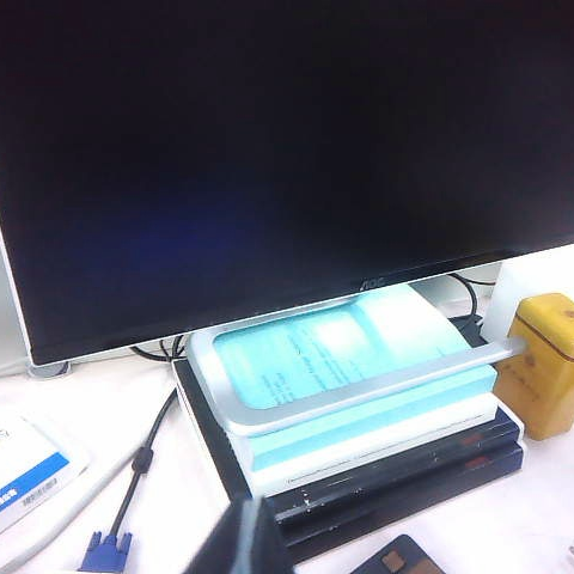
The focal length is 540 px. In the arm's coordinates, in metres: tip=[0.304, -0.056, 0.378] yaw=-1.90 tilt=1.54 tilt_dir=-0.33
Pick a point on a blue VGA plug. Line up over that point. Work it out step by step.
Blue VGA plug: at (104, 554)
Going straight down, the gripper lands: below the picture
Gap right in the picture: about -0.137 m
Gap up in the picture: about 0.199 m
Picture right, in the arm's axes = (cos(yaw), sin(yaw)) = (cos(-1.90), sin(-1.90)) = (-0.323, -0.946)
Picture up, in the arm's axes = (-sin(yaw), cos(yaw)) = (0.946, -0.323)
Move = gap right * picture right + gap up * picture up = -0.137 * (-0.323, -0.946) + 0.199 * (0.946, -0.323) = (0.233, 0.065) m
Goal = tip + move = (0.304, -0.056) + (0.233, 0.065) = (0.537, 0.009) m
Length of the move = sqrt(0.233^2 + 0.065^2) = 0.242 m
Already lined up (within 0.02 m)? 0.242 >= 0.02, so no
